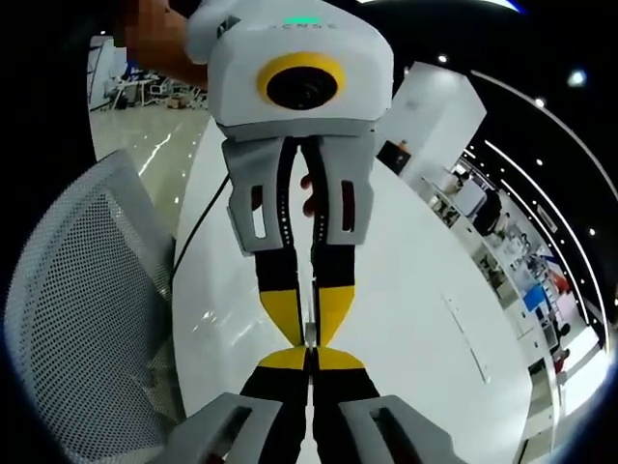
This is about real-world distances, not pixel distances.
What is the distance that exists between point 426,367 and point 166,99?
6153 mm

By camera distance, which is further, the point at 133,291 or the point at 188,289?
the point at 188,289

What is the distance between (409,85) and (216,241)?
347.1cm

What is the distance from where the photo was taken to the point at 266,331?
0.782 feet

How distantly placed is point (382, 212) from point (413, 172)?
8.722ft

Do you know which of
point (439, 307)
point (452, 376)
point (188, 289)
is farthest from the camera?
point (439, 307)

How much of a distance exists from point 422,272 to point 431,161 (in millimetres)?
2901

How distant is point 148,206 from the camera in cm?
22.6

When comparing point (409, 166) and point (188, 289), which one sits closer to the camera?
point (188, 289)

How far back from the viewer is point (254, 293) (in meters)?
0.267

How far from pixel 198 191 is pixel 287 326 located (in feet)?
1.120

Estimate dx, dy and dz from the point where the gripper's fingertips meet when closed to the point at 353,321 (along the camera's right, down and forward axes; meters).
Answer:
(0.059, 0.056, 0.175)

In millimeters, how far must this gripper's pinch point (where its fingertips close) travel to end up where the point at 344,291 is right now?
31

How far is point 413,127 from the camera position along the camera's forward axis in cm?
235.3

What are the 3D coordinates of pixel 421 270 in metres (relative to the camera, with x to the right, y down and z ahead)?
(0.307, 0.056, 0.502)

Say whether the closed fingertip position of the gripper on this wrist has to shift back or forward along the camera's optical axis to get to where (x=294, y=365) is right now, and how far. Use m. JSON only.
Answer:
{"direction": "back", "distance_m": 0.039}

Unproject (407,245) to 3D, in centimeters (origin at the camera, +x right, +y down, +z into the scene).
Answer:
(29.1, -1.3, 56.5)

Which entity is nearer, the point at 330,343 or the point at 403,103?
the point at 330,343

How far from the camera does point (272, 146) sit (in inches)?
4.22

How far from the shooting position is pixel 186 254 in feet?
0.845

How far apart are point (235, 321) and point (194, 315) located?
0.167 ft

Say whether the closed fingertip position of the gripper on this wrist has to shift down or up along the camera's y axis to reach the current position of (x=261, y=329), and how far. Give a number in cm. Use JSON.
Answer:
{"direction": "down", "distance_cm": 4.3}

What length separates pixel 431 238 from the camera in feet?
2.339

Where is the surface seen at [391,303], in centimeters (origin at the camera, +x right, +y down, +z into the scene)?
(15.8, 10.3, 36.5)

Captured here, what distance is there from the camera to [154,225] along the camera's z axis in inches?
9.36

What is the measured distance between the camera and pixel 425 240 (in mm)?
666

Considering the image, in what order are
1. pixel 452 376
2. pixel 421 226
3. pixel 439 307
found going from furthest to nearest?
pixel 421 226 > pixel 439 307 > pixel 452 376
